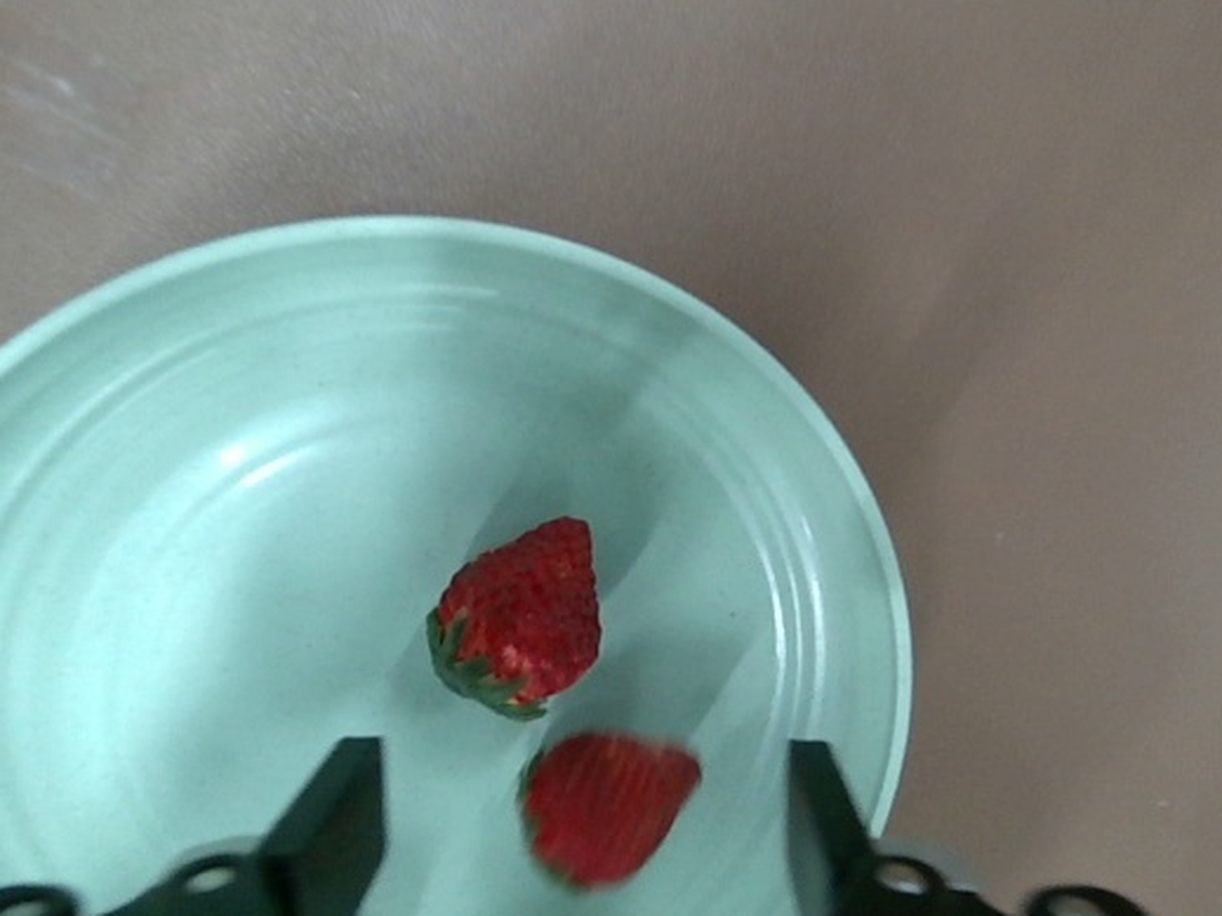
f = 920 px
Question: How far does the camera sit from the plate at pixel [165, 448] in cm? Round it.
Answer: Looks like 17cm.

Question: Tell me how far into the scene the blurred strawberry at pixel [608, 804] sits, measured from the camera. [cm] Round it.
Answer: Maybe 19cm.

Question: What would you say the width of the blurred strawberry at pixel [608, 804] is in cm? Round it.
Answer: Just about 3cm.

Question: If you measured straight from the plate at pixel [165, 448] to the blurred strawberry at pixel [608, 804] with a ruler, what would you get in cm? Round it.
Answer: Just about 11cm.

